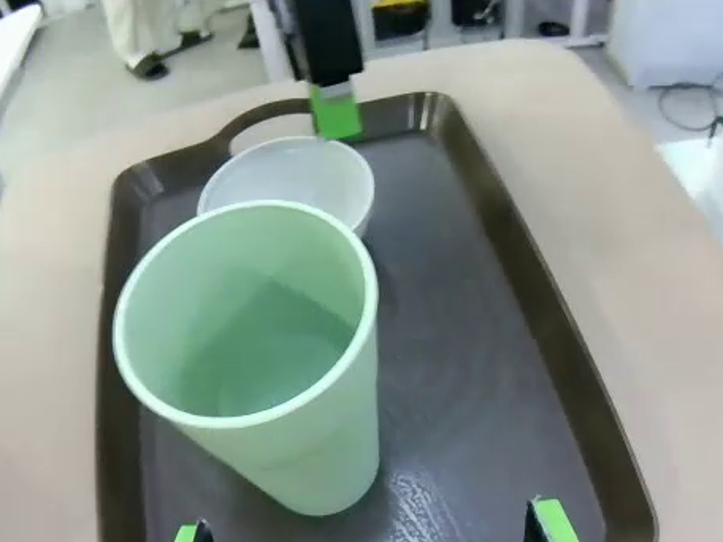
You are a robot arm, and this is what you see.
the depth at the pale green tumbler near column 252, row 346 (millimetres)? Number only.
263
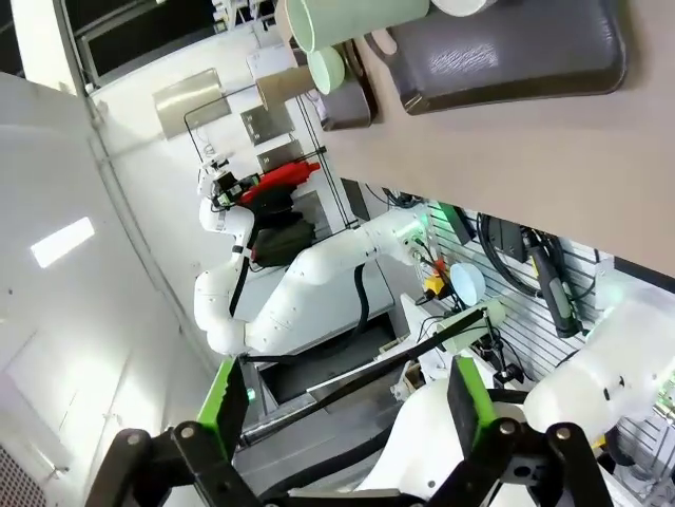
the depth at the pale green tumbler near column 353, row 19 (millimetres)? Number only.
359
